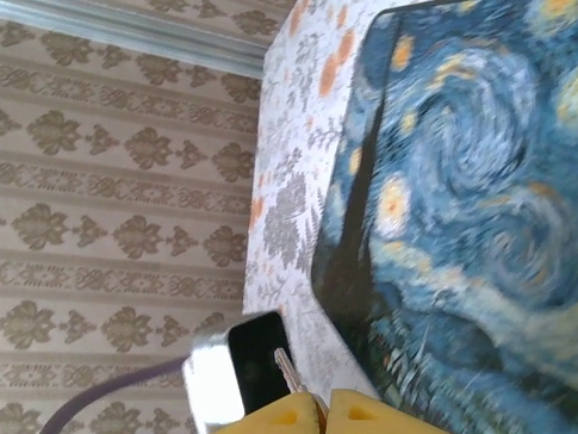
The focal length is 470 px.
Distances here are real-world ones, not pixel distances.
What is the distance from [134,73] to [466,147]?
73.3 cm

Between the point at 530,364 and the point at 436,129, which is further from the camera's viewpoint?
the point at 436,129

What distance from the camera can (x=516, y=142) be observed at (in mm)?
109

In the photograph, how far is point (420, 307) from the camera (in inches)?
5.38

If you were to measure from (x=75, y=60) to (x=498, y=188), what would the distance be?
768 mm

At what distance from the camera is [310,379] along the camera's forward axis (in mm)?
401

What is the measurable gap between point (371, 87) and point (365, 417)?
0.466ft

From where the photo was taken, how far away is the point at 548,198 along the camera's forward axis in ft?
0.321

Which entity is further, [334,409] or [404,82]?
[404,82]

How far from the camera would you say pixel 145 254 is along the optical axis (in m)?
0.735

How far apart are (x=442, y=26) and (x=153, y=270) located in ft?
2.164

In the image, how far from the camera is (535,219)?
0.329 ft

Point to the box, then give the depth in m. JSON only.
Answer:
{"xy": [255, 364], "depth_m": 0.195}

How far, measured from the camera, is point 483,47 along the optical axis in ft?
0.412

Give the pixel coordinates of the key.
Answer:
[285,366]

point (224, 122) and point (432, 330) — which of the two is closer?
point (432, 330)

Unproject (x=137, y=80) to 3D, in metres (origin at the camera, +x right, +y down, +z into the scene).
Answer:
(-0.241, -0.217, 0.764)

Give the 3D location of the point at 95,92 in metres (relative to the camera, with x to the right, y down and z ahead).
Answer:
(-0.298, -0.192, 0.743)

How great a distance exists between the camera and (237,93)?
81.4 centimetres
